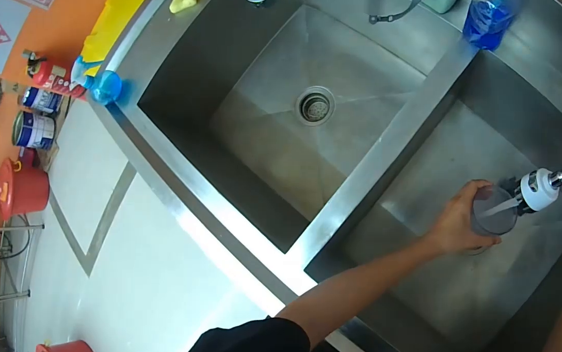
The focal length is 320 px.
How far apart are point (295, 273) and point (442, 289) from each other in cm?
47.9

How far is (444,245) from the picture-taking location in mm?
394

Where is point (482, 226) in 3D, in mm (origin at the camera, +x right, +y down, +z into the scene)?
(299, 72, 399)

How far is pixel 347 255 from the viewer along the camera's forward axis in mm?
711

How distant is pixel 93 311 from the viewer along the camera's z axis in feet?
6.15

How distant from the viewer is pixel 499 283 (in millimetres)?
657

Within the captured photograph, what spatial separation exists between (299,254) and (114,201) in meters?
1.69

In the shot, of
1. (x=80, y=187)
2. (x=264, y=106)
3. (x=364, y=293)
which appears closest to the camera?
(x=364, y=293)

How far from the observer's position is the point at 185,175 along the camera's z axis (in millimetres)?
610

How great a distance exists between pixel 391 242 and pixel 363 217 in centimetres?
10.3

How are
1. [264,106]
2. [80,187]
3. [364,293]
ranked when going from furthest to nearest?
1. [80,187]
2. [264,106]
3. [364,293]

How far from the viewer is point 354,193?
49.6 centimetres

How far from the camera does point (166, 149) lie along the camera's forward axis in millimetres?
636

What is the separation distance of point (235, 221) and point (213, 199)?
0.07m

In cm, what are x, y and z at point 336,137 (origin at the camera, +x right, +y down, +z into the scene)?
(14.6, -10.4, 83.1)

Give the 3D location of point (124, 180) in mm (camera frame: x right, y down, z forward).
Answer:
(-972, 17, 1782)

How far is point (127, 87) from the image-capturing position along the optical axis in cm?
71.4

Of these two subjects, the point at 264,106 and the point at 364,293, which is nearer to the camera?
the point at 364,293

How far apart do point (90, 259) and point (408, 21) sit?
2.27 meters

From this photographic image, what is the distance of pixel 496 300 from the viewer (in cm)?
65.0

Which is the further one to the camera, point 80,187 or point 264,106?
point 80,187

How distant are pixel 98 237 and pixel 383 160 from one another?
6.588 feet
